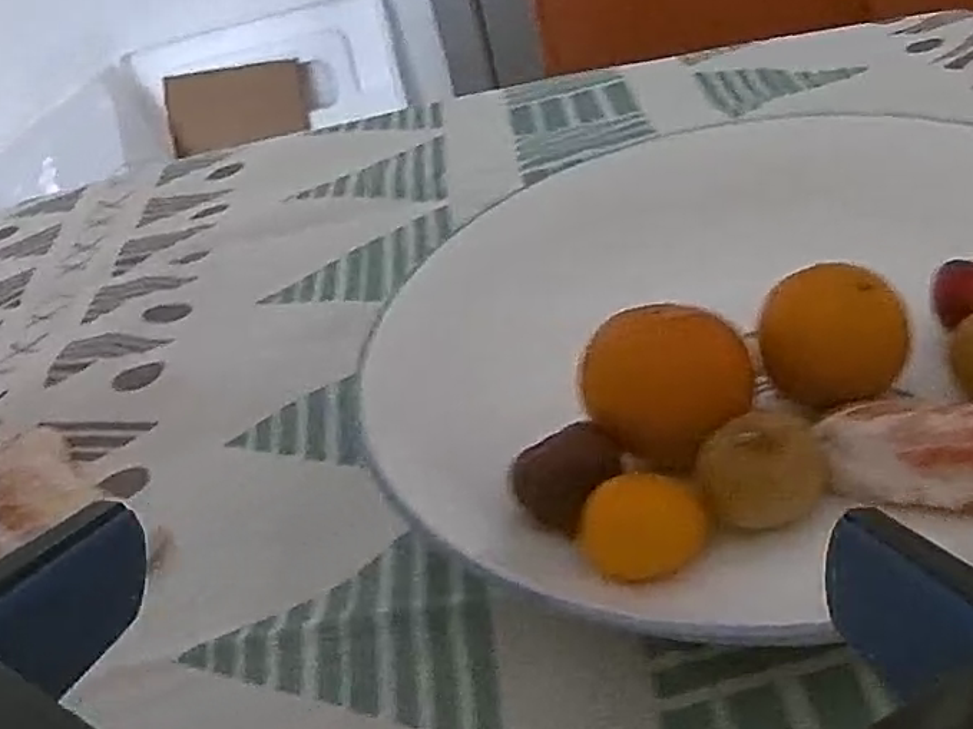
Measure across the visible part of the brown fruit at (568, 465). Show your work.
Real size ≈ 2.5 cm
Edge pixels: (530, 516), (598, 427)
Size in the image = √((598 − 530)² + (516 − 427)²) = 112 px
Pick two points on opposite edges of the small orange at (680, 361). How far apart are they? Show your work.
Real size ≈ 3.6 cm
Edge pixels: (609, 433), (722, 319)
Size in the image = √((722 − 609)² + (433 − 319)²) = 161 px
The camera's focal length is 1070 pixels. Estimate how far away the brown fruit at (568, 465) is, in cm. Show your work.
Depth = focal length × real size ÷ size in the image = 1070 × 2.5 ÷ 112 = 23.9 cm
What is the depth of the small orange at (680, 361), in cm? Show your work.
Depth = focal length × real size ÷ size in the image = 1070 × 3.6 ÷ 161 = 23.9 cm
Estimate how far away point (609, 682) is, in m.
0.204
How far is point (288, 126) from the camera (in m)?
1.732
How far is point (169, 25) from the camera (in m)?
1.714
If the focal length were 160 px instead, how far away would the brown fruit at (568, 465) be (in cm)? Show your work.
Depth = focal length × real size ÷ size in the image = 160 × 2.5 ÷ 112 = 3.6 cm
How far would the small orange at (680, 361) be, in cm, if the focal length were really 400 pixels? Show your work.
Depth = focal length × real size ÷ size in the image = 400 × 3.6 ÷ 161 = 8.9 cm
